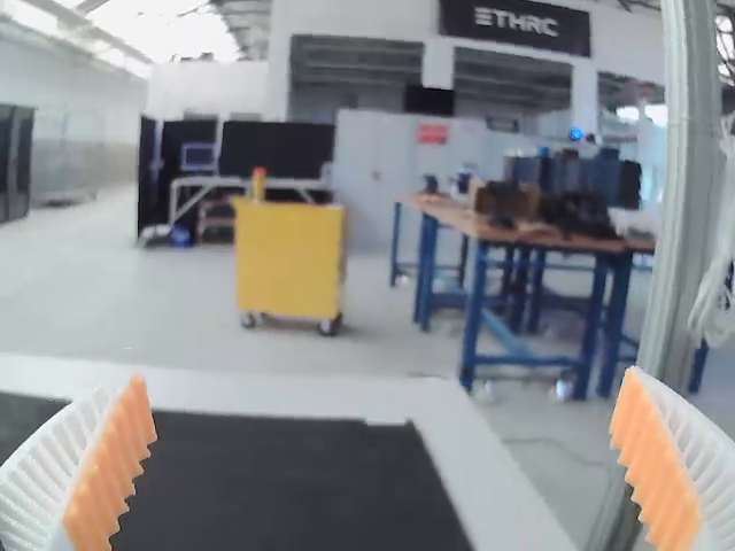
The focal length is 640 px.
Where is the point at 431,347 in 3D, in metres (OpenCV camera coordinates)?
(0.334, 0.352, 3.839)

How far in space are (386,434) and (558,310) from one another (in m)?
3.80

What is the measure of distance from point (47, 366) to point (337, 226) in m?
2.68

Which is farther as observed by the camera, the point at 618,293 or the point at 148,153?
the point at 148,153

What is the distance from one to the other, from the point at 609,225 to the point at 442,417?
2.25m

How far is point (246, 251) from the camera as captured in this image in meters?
3.72

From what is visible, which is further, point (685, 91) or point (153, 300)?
point (153, 300)

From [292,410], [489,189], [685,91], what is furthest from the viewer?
[489,189]

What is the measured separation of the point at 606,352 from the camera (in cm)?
328.6

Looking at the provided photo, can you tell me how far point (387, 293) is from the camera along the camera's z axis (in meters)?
5.10

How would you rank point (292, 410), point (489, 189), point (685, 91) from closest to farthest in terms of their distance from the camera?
point (685, 91)
point (292, 410)
point (489, 189)

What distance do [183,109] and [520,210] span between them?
15.008ft

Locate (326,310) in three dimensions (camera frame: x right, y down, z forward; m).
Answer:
(-0.291, 0.126, 3.756)

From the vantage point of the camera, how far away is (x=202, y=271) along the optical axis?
5.22 metres

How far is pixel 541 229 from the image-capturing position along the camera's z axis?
2860 millimetres

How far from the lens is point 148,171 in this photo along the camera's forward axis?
6.16 metres

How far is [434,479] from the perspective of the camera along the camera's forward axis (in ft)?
2.67

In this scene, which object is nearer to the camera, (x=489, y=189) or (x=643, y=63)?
(x=489, y=189)

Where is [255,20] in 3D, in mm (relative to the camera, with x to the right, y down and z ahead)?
(-1255, -2810, 5948)

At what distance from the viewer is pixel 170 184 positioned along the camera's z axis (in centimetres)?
628.7

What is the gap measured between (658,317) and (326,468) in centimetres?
54.6

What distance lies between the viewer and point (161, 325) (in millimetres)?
3738

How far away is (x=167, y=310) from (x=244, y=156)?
7.584 ft
